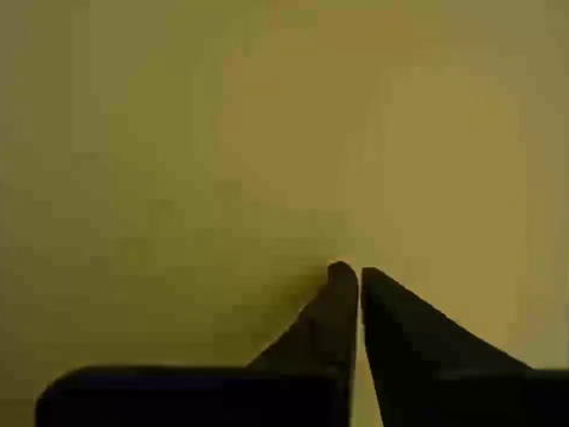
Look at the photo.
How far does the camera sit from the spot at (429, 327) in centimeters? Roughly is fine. 7
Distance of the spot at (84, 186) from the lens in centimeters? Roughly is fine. 9
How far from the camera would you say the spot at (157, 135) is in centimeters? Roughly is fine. 9
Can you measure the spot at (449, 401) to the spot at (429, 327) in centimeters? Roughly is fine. 2
